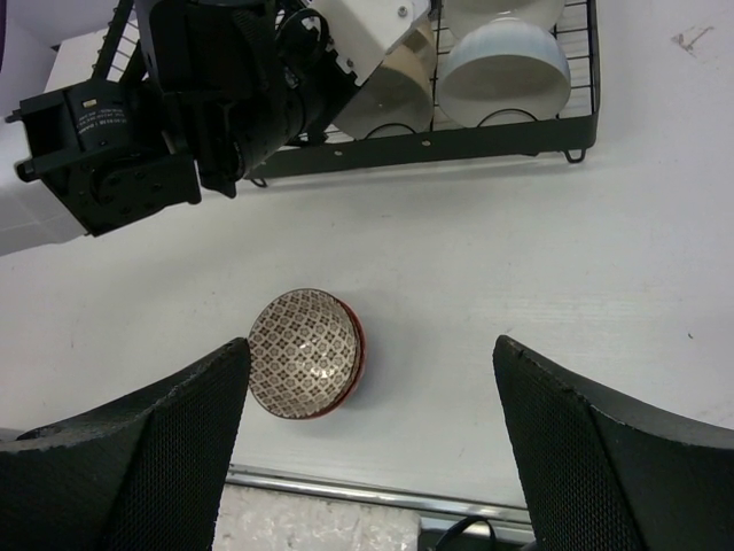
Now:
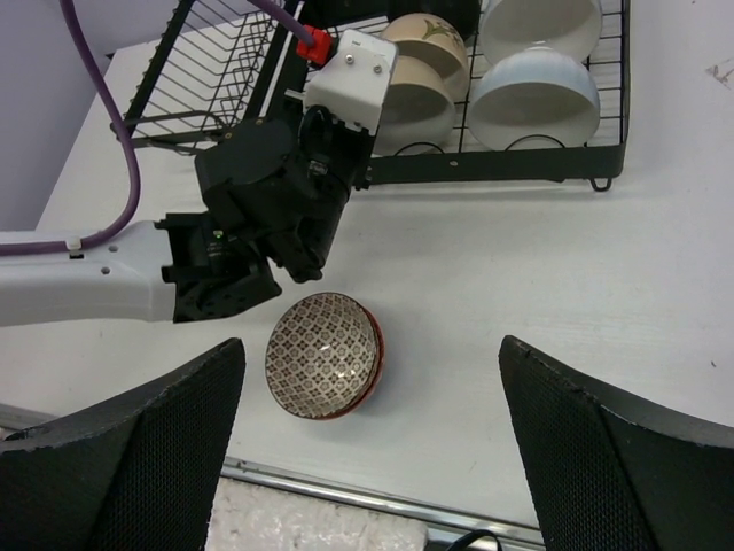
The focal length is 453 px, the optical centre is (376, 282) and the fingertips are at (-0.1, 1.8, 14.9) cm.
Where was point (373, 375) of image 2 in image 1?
[356, 370]
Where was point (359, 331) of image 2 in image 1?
[339, 325]
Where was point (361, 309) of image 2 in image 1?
[339, 303]
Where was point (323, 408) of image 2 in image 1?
[308, 406]
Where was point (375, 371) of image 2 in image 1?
[358, 366]
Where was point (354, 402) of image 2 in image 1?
[339, 399]
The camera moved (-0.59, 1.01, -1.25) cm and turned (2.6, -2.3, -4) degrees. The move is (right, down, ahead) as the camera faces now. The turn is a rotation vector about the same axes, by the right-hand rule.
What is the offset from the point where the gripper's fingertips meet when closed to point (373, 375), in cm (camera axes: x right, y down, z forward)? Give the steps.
Same point in image 1: (356, 370)
Lens distortion: small
With the camera's turn undone = (356, 370) rotated by (-2.6, 2.3, 4) degrees = (367, 390)
Disparity in y = 390 - 375 = 15 px
Pixels from centre = 390 - 282 = 108 px
Depth = (focal length * move down - pixels from centre * move ahead) / disparity = (453 * 1.01 - 108 * (-1.25)) / 15 = (457.53 - (-135)) / 15 = 592.53 / 15 = 39.5 cm
Right of the camera = (x - centre x) * depth / focal length = (373 - 376) * 39.5 / 453 = -0.3 cm
Down from the camera = (y - centre y) * depth / focal length = (375 - 282) * 39.5 / 453 = 8.1 cm
From the fingertips = (right, down, depth) - fingertips = (-0.3, 8.1, 39.5) - (-0.1, 1.8, 14.9) = (-0.2, 6.3, 24.6) cm
If I closed now, would that point be between the fingertips? no
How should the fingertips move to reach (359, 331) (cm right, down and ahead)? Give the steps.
Same point in image 1: (339, 325)
Lens distortion: small
With the camera's turn undone = (339, 325) rotated by (-2.6, 2.3, 4) degrees = (353, 344)
Disparity in y = 344 - 331 = 13 px
Pixels from centre = 344 - 282 = 62 px
Depth = (focal length * move down - pixels from centre * move ahead) / disparity = (453 * 1.01 - 62 * (-1.25)) / 13 = (457.53 - (-77.5)) / 13 = 535.03 / 13 = 41.2 cm
Right of the camera = (x - centre x) * depth / focal length = (359 - 376) * 41.2 / 453 = -1.5 cm
Down from the camera = (y - centre y) * depth / focal length = (331 - 282) * 41.2 / 453 = 4.5 cm
From the fingertips = (right, down, depth) - fingertips = (-1.5, 4.5, 41.2) - (-0.1, 1.8, 14.9) = (-1.4, 2.7, 26.3) cm
If I closed now, would that point be between the fingertips? no
